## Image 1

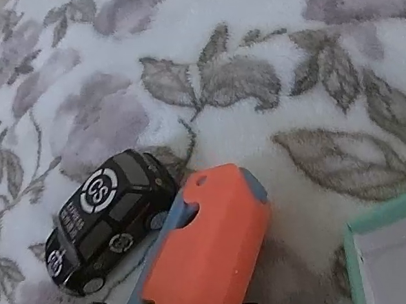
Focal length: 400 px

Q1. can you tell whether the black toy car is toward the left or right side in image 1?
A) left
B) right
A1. A

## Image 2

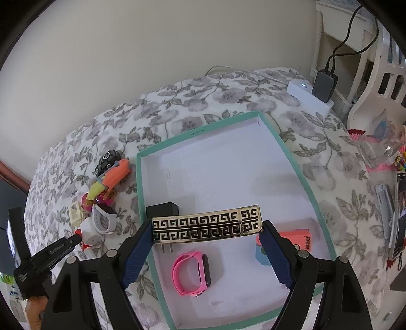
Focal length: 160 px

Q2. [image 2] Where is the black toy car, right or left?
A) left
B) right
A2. A

